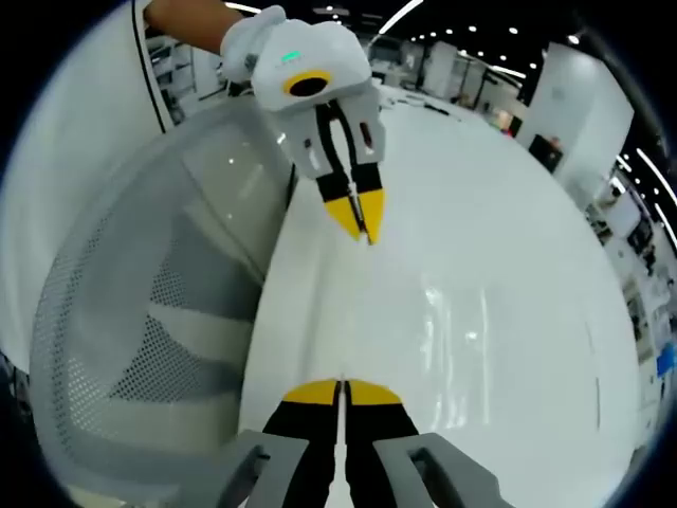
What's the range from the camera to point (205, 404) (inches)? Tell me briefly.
Point (205, 404) appears at a camera distance of 5.5 in.
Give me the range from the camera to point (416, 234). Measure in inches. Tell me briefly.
The z-distance from the camera to point (416, 234) is 11.2 in.
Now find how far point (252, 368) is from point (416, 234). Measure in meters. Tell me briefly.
Point (252, 368) lies at a distance from point (416, 234) of about 0.251 m.
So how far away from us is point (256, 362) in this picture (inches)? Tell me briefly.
In camera coordinates, point (256, 362) has a depth of 7.0 in.
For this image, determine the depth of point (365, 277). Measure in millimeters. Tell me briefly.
The camera sees point (365, 277) at a depth of 239 mm.
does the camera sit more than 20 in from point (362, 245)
No
